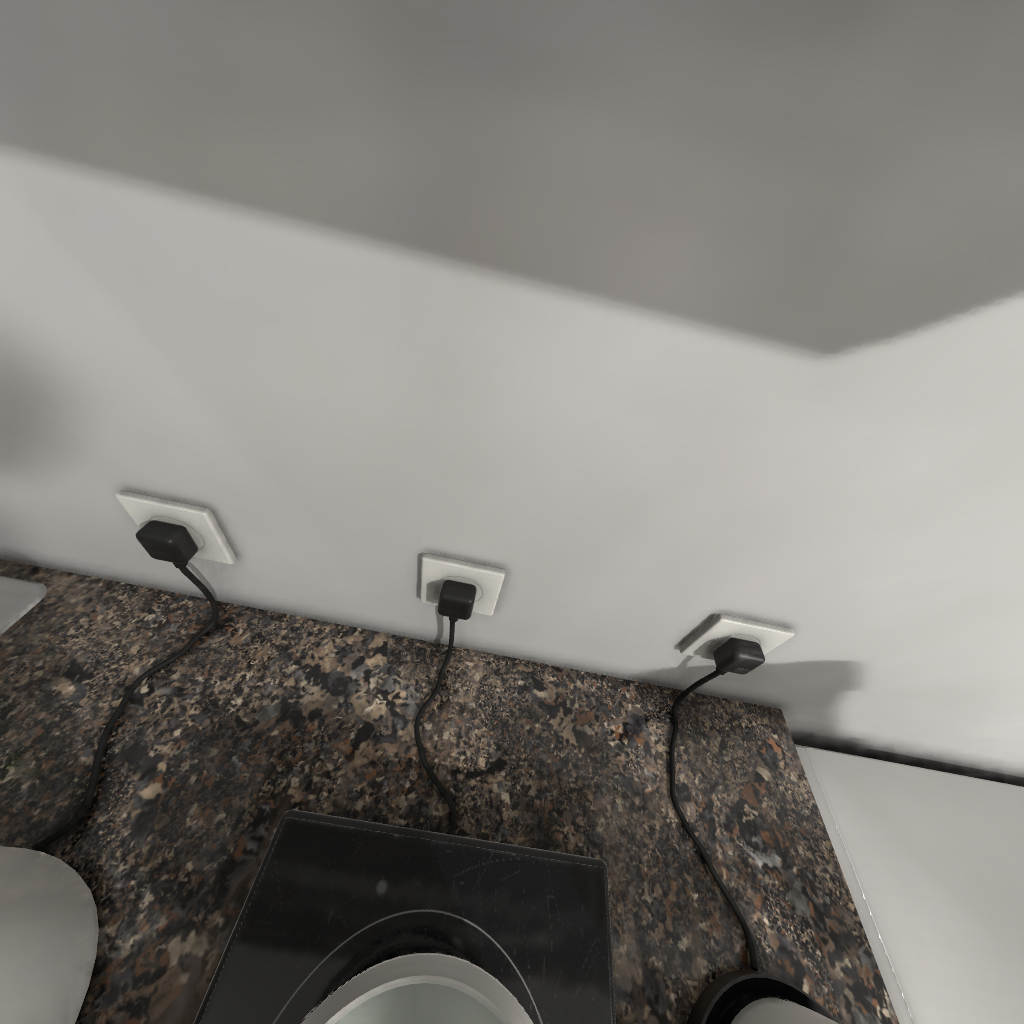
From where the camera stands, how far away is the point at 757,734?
0.507 meters

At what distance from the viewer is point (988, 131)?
0.149m

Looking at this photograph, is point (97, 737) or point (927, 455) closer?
point (927, 455)

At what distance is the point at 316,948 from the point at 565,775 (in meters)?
0.258

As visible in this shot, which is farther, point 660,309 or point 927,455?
point 927,455

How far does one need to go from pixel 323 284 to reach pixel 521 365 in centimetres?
12.1

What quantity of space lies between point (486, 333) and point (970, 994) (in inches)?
33.14

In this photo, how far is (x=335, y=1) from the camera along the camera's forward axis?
0.472 ft

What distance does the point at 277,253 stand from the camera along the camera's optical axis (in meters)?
0.206

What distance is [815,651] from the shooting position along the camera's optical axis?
427 millimetres

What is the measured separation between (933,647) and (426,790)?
0.555 m

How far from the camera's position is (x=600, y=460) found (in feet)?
0.910

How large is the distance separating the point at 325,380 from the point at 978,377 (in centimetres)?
39.1

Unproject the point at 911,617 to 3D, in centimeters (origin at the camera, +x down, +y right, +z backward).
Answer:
(10.2, 38.8, -36.6)

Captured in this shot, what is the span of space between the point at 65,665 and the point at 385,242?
56.5cm

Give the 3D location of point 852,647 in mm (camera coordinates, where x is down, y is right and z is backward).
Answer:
(149, 373, -413)

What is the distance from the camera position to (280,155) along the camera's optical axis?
0.177 meters

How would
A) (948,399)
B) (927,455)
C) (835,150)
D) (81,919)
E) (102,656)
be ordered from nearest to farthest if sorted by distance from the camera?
(835,150)
(948,399)
(927,455)
(81,919)
(102,656)

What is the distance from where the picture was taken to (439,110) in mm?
161

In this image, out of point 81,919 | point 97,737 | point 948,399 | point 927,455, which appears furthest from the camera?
point 97,737

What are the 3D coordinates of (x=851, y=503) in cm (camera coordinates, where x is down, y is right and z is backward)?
(-0.6, 25.2, -28.0)

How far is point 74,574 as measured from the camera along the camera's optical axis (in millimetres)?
480
